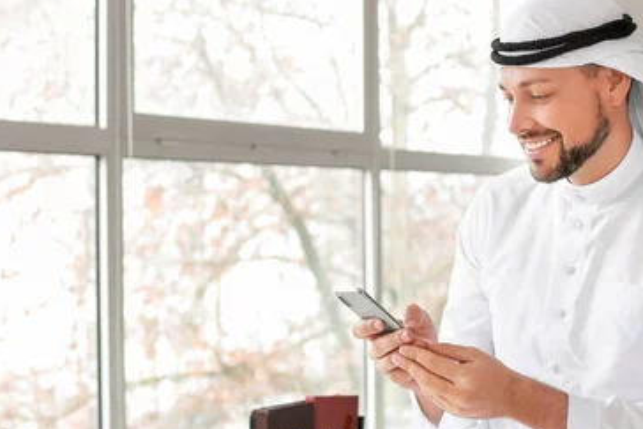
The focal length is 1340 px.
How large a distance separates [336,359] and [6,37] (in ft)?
6.42

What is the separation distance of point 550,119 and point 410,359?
444 millimetres

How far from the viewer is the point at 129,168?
4.23m

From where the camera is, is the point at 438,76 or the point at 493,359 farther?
the point at 438,76

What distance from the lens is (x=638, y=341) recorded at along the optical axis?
2.07 meters

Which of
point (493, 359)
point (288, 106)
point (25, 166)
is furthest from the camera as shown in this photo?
point (288, 106)

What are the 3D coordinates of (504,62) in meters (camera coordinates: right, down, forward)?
(0.30, -0.25, 2.17)

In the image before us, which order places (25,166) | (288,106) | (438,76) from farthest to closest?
(438,76) > (288,106) > (25,166)

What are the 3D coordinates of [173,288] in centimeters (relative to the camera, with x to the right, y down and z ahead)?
(-48, 24, 440)

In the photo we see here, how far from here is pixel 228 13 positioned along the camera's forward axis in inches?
180

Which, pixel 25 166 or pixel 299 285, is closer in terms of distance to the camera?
pixel 25 166

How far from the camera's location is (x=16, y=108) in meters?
3.86

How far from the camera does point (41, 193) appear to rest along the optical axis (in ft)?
12.9

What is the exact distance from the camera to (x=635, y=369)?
2.08 metres

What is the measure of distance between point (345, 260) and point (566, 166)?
310 cm

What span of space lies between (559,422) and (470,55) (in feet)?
13.6

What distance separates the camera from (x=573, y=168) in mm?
2135

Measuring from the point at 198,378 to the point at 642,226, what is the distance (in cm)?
259

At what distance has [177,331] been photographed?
4.42 metres

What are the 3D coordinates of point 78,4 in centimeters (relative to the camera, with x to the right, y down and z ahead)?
(-73, -63, 406)

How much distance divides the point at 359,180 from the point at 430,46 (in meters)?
0.80

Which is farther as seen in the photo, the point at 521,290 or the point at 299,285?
the point at 299,285

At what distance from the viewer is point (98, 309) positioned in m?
4.13
